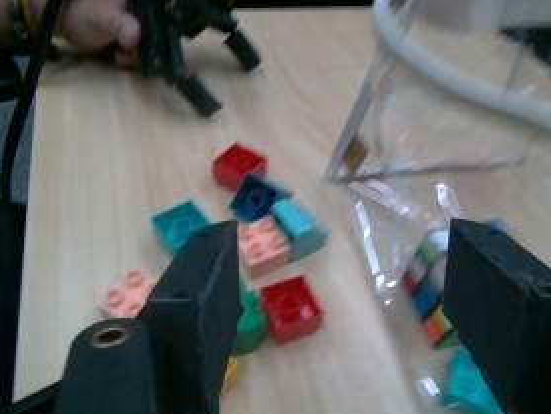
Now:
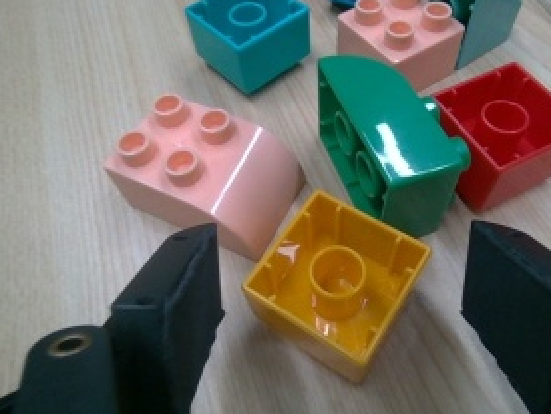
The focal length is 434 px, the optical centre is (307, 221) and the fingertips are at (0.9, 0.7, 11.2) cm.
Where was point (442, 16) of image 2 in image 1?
[278, 243]
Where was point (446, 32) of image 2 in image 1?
[280, 250]
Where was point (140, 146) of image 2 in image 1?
[117, 296]
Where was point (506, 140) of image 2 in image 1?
[287, 314]
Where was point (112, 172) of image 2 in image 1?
[101, 308]
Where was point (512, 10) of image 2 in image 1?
[321, 238]
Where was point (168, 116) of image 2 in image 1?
[133, 282]
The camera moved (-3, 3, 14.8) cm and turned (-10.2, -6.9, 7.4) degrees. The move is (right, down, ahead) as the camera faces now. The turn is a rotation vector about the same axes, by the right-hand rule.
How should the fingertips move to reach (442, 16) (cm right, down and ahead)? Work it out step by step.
In image 1: (278, 243)
Lens distortion: small
Without the rotation = (278, 243) rotated by (10.2, 6.9, -7.4) degrees = (328, 166)
Disparity in y = 166 - 16 = 150 px
Pixels from centre = 166 - 221 = -55 px
Depth = (focal length × move down - pixels from centre × move ahead) / disparity = (434 × 3 - (-55) × 14.8) / 150 = (1302 - (-814)) / 150 = 2116 / 150 = 14.1 cm
Right of the camera = (x - centre x) × depth / focal length = (442 - 307) × 14.1 / 434 = 4.4 cm
Down from the camera = (y - centre y) × depth / focal length = (16 - 221) × 14.1 / 434 = -6.7 cm
Offset = (right, down, depth) - fingertips = (4.4, -6.7, 14.1) - (0.9, 0.7, 11.2) = (3.5, -7.4, 2.9) cm
Would closing now pinch that exact spot? no
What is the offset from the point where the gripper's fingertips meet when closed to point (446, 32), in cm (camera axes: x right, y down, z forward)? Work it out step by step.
In image 1: (280, 250)
Lens distortion: small
Without the rotation = (280, 250) rotated by (10.2, 6.9, -7.4) degrees = (331, 172)
Disparity in y = 172 - 32 = 140 px
Pixels from centre = 172 - 221 = -49 px
Depth = (focal length × move down - pixels from centre × move ahead) / disparity = (434 × 3 - (-49) × 14.8) / 140 = (1302 - (-725.2)) / 140 = 2027.2 / 140 = 14.5 cm
Right of the camera = (x - centre x) × depth / focal length = (446 - 307) × 14.5 / 434 = 4.6 cm
Down from the camera = (y - centre y) × depth / focal length = (32 - 221) × 14.5 / 434 = -6.3 cm
Offset = (right, down, depth) - fingertips = (4.6, -6.3, 14.5) - (0.9, 0.7, 11.2) = (3.7, -7.0, 3.3) cm
Would closing now pinch that exact spot? no
